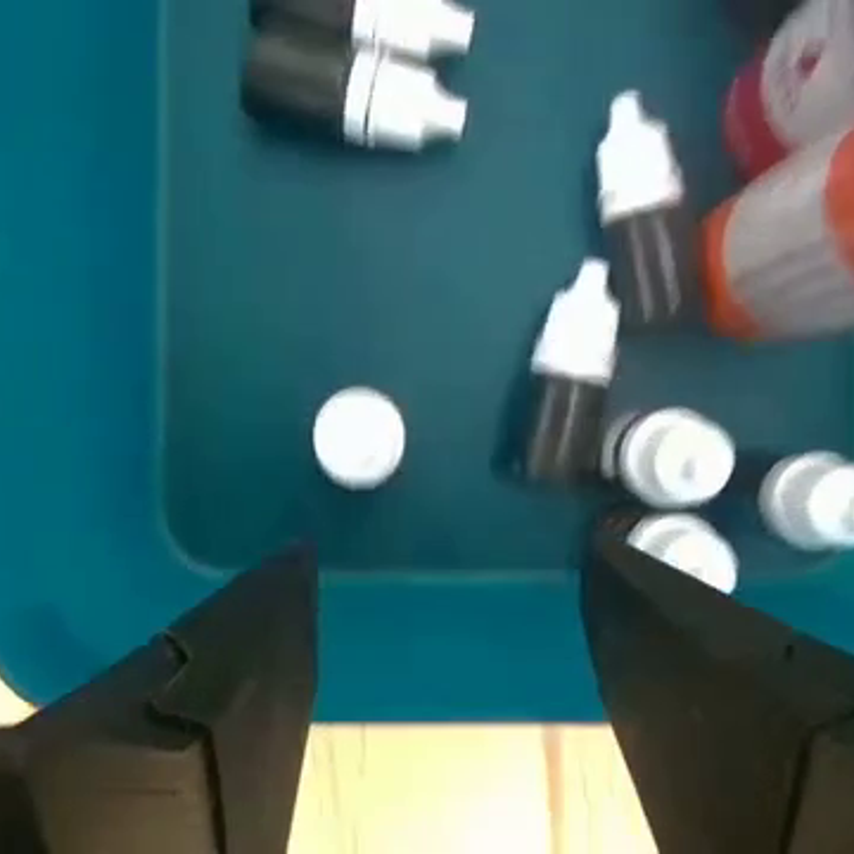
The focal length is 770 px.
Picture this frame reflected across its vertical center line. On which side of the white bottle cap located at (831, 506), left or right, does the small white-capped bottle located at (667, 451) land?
right
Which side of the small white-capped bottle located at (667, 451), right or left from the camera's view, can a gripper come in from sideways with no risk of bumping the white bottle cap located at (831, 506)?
left
